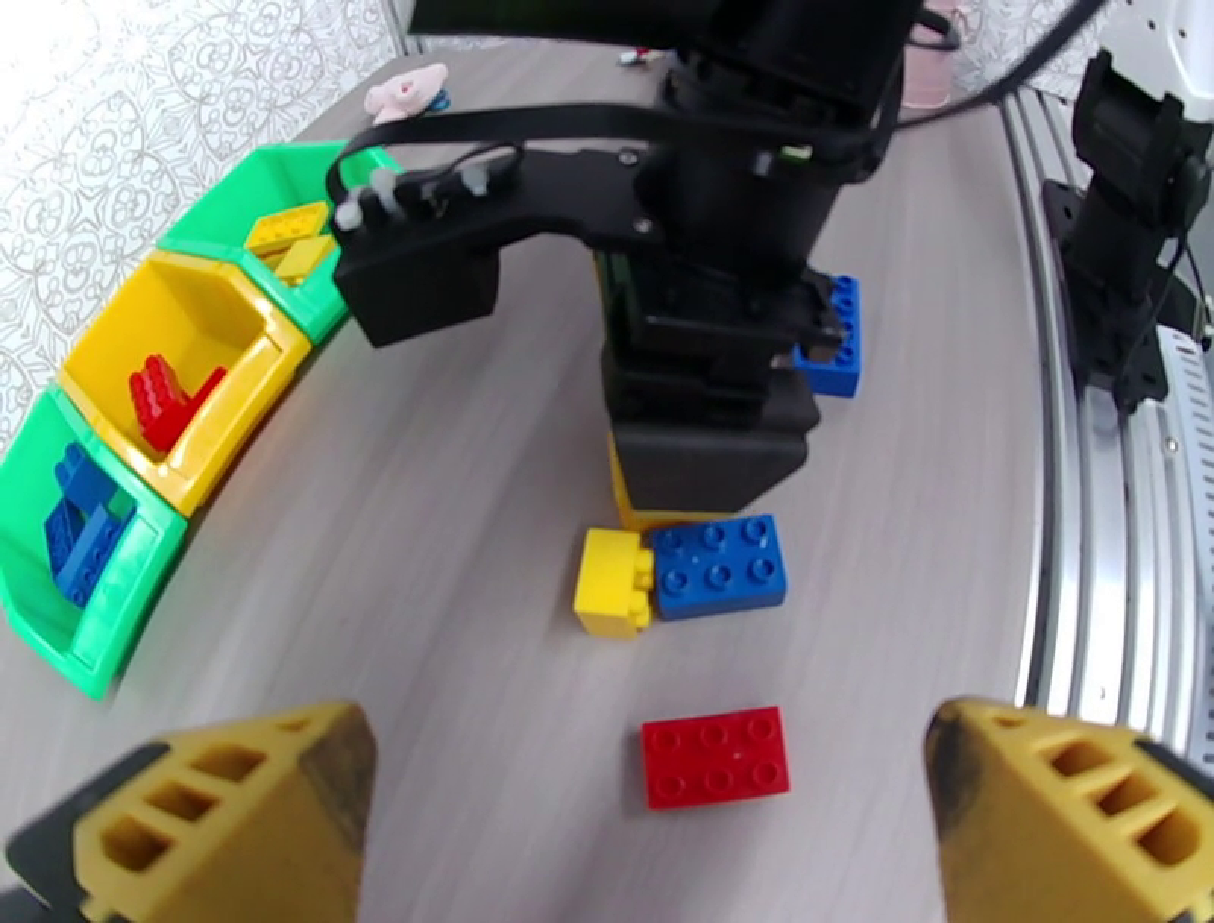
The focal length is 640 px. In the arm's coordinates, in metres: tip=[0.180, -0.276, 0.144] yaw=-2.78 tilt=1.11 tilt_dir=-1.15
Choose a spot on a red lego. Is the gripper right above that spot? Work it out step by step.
Red lego: at (718, 758)
Going straight down, the gripper lands at: (683, 793)
Error right in the picture ≈ 0.012 m
Error up in the picture ≈ 0.012 m
Picture right, in the arm's axes = (cos(yaw), sin(yaw)) = (cos(-2.78), sin(-2.78)) = (-0.935, -0.354)
Picture up, in the arm's axes = (-sin(yaw), cos(yaw)) = (0.354, -0.935)
Move = error right · picture right + error up · picture up = 0.012 · (-0.935, -0.354) + 0.012 · (0.354, -0.935) = (-0.007, -0.015) m
New position = tip + move = (0.180, -0.276) + (-0.007, -0.015) = (0.173, -0.291) m
Distance to move = √((-0.007)² + (-0.015)²) = 0.017 m
Lined up (within 0.02 m)? 0.017 < 0.02, so yes
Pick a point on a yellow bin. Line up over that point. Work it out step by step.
Yellow bin: at (196, 311)
Going straight down, the gripper lands at: (683, 793)
Error right in the picture ≈ -0.324 m
Error up in the picture ≈ 0.268 m
Picture right, in the arm's axes = (cos(yaw), sin(yaw)) = (cos(-2.78), sin(-2.78)) = (-0.935, -0.354)
Picture up, in the arm's axes = (-sin(yaw), cos(yaw)) = (0.354, -0.935)
Move = error right · picture right + error up · picture up = -0.324 · (-0.935, -0.354) + 0.268 · (0.354, -0.935) = (0.398, -0.136) m
New position = tip + move = (0.180, -0.276) + (0.398, -0.136) = (0.578, -0.412) m
Distance to move = √(0.398² + (-0.136)²) = 0.421 m
Lined up already (within 0.02 m)? 0.421 ≥ 0.02, so no
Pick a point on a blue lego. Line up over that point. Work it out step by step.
Blue lego: at (713, 568)
Going straight down, the gripper lands at: (683, 793)
Error right in the picture ≈ 0.015 m
Error up in the picture ≈ 0.081 m
Picture right, in the arm's axes = (cos(yaw), sin(yaw)) = (cos(-2.78), sin(-2.78)) = (-0.935, -0.354)
Picture up, in the arm's axes = (-sin(yaw), cos(yaw)) = (0.354, -0.935)
Move = error right · picture right + error up · picture up = 0.015 · (-0.935, -0.354) + 0.081 · (0.354, -0.935) = (0.015, -0.081) m
New position = tip + move = (0.180, -0.276) + (0.015, -0.081) = (0.195, -0.357) m
Distance to move = √(0.015² + (-0.081)²) = 0.082 m
Lined up already (within 0.02 m)? 0.082 ≥ 0.02, so no
